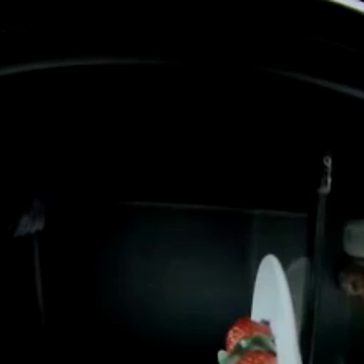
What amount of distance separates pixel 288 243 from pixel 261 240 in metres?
0.04

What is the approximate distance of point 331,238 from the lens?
305mm

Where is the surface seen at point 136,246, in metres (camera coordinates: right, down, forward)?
(-0.064, 0.086, 0.359)

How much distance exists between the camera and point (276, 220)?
12.76 inches

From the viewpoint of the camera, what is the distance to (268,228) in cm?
32.4

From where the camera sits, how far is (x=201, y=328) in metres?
0.32

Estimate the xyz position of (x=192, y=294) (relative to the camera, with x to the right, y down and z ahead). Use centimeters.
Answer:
(0.6, 15.3, 33.4)

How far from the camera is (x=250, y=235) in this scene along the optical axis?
328mm

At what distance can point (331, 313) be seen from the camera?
0.28 meters

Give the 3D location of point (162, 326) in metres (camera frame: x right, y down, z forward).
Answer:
(-0.041, 0.198, 0.335)

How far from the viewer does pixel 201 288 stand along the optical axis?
332 millimetres

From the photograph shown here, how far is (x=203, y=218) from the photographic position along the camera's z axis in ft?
1.13

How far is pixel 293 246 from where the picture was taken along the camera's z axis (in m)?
0.31
